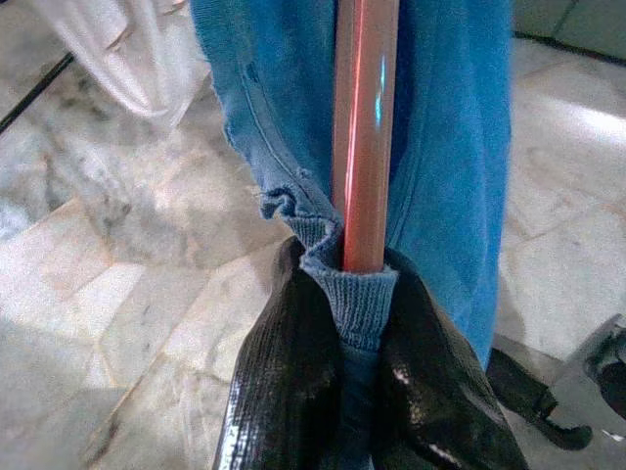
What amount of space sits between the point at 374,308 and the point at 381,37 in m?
0.047

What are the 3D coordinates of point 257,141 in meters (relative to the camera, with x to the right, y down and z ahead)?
(-0.013, -0.023, 0.095)

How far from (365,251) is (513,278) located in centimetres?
76.8

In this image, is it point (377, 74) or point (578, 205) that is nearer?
point (377, 74)

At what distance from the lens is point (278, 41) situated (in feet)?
0.332

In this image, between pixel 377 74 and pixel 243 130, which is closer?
pixel 377 74

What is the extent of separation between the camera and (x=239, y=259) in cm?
78.7

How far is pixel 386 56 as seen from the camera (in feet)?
0.225

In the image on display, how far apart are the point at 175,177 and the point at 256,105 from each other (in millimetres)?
832

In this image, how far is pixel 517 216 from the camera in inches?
31.06

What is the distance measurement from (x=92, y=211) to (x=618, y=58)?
1227 millimetres

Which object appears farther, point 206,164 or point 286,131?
point 206,164

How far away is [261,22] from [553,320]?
2.539ft

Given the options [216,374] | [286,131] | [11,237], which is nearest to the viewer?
[286,131]

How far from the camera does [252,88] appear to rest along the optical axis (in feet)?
0.331

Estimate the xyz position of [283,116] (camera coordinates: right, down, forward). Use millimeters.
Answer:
(-8, -31, 101)

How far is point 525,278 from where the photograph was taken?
73.4 cm

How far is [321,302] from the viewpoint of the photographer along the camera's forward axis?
0.210 ft

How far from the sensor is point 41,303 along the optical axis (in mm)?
788

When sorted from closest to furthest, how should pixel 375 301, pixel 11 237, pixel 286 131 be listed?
pixel 375 301 → pixel 286 131 → pixel 11 237

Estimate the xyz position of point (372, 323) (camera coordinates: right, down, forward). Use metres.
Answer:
(0.009, 0.014, 0.062)

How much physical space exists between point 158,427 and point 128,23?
0.683 metres

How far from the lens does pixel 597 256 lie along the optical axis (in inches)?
29.36
